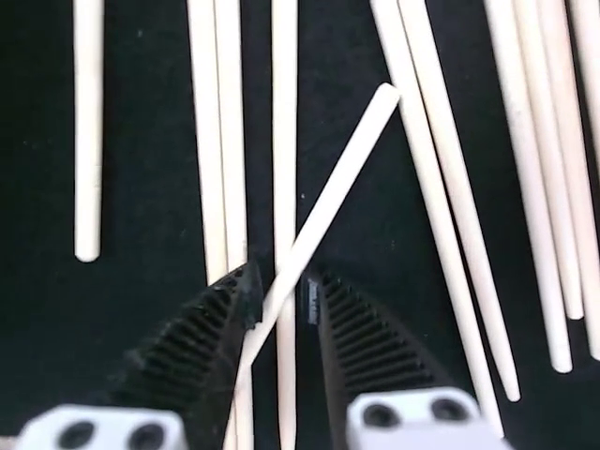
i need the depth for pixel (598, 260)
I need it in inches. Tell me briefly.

About 5.1 in.

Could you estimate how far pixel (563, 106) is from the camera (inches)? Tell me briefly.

Roughly 4.5 in.

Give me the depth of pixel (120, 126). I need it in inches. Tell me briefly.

Roughly 4.2 in.

